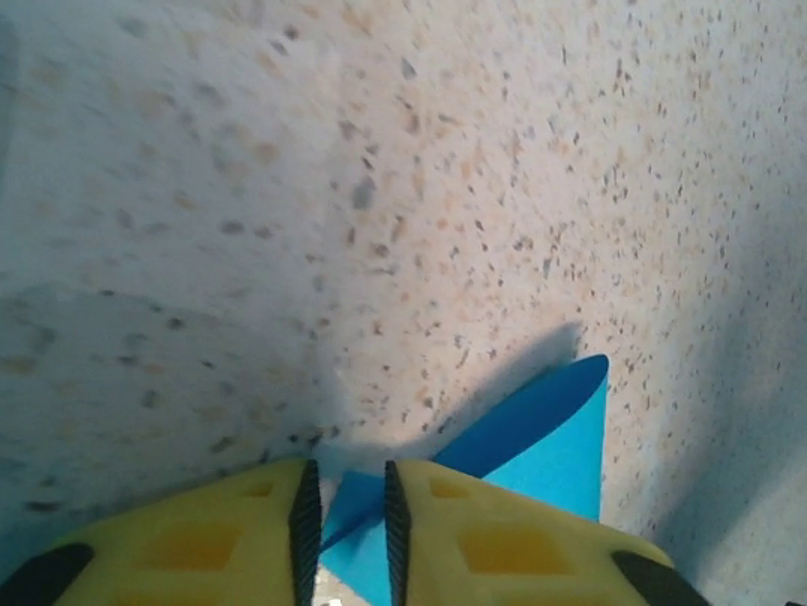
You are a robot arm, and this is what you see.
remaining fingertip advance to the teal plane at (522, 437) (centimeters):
2
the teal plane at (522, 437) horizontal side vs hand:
right
